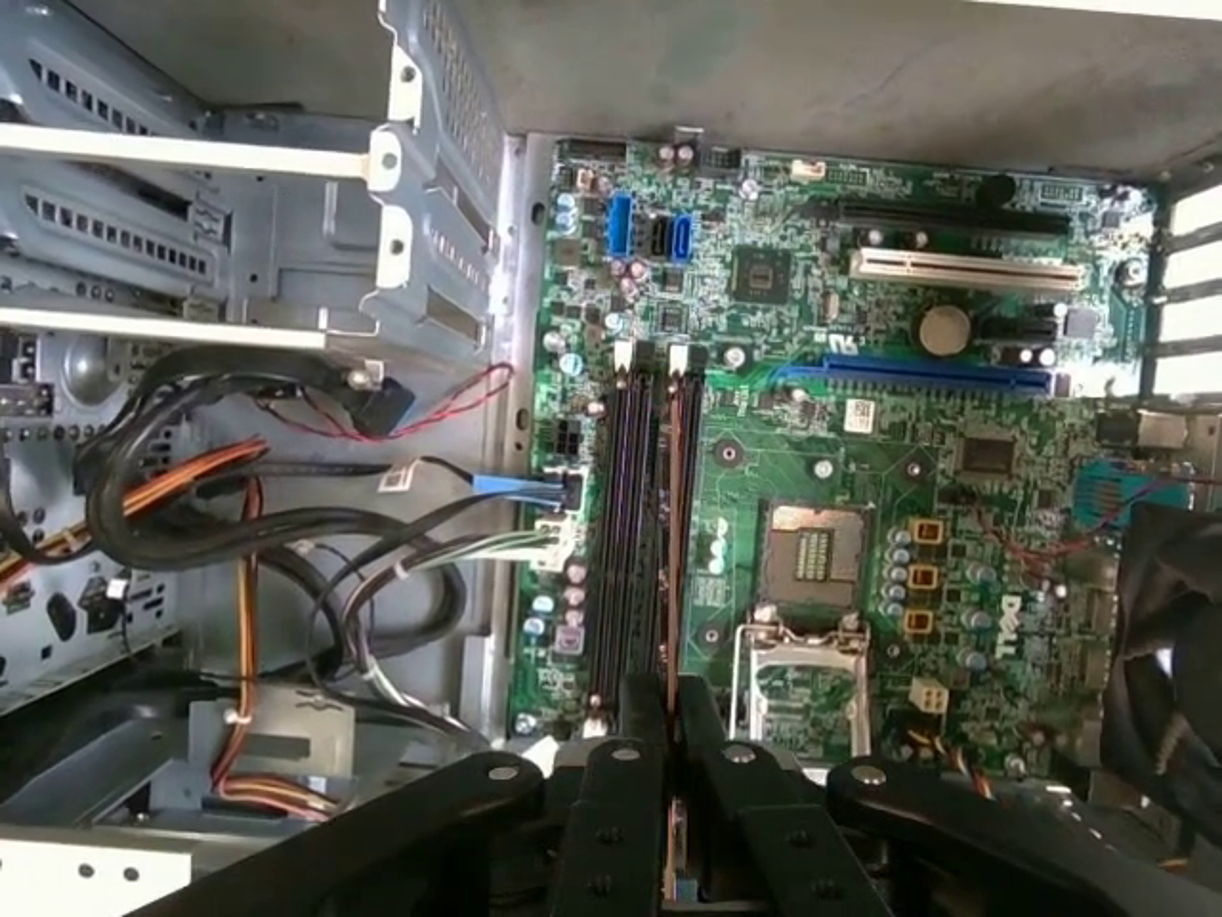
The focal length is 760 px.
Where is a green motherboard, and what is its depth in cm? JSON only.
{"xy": [909, 339], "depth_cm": 30.1}
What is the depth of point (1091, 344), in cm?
30.2
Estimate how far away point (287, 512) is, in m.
0.263
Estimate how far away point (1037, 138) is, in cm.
27.1
